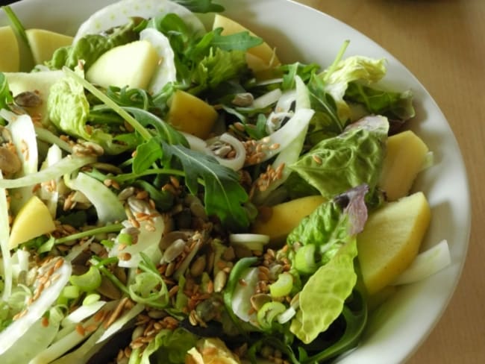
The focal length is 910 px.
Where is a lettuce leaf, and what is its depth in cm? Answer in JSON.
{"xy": [326, 261], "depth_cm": 34.1}
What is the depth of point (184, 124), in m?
0.387
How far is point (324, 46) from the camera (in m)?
0.428
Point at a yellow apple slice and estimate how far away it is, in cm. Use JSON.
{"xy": [392, 240], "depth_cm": 35.0}
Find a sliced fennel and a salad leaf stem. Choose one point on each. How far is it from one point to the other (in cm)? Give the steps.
Sliced fennel: at (295, 144), depth ≈ 37.9 cm
Salad leaf stem: at (110, 104), depth ≈ 36.0 cm
Gap in the image plane ≈ 7.6 cm
Depth gap = 37.9 − 36.0 = 1.9 cm
Distance = √(gap in the image plane² + depth gap²) = √(7.6² + 1.9²) = 7.8 cm
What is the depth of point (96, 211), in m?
0.365
